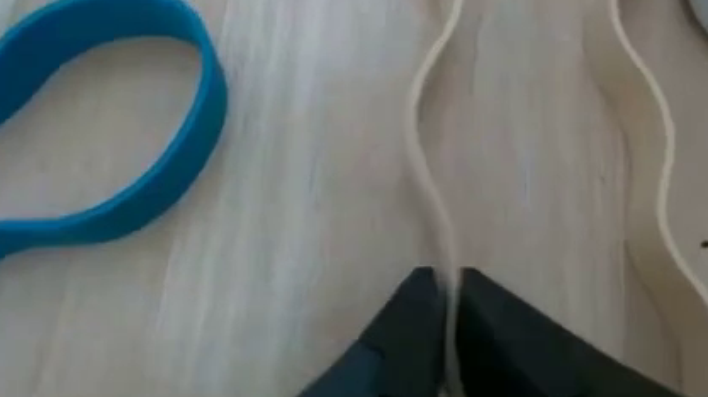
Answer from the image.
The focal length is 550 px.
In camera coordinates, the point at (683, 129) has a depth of 11 cm.
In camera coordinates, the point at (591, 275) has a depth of 10 cm.
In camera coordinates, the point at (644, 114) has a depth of 11 cm.
